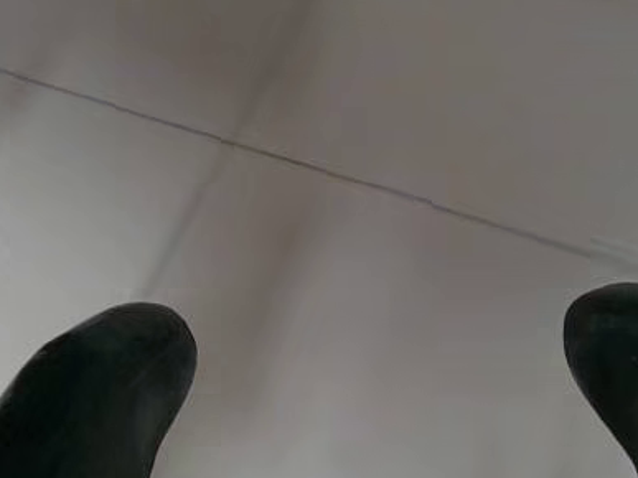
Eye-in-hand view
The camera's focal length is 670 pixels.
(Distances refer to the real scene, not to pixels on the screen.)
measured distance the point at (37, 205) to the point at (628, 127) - 74.9 cm
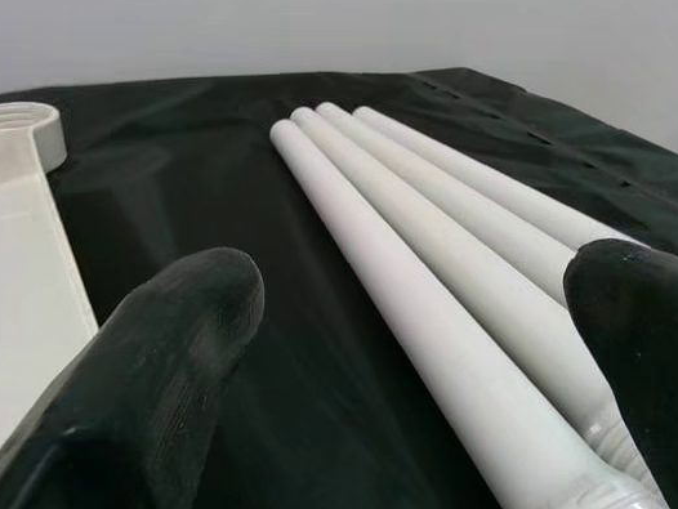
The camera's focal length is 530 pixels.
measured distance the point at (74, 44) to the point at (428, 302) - 42.5 cm
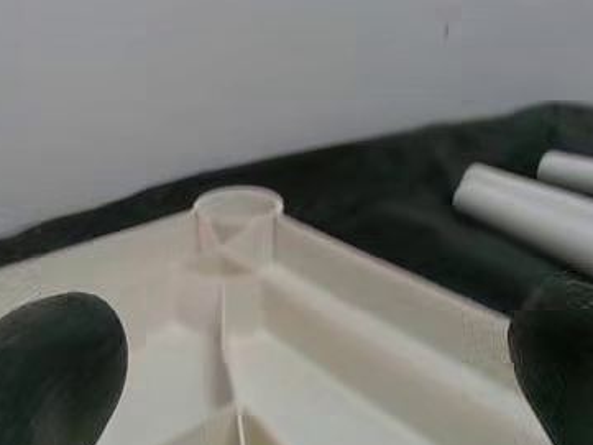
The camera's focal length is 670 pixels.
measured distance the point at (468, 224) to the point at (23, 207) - 30.1 cm
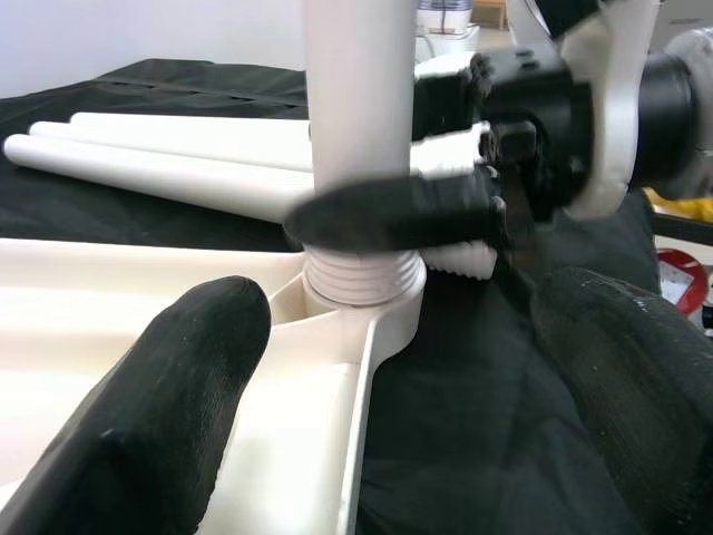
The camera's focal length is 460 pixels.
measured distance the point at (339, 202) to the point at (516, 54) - 8.2 cm
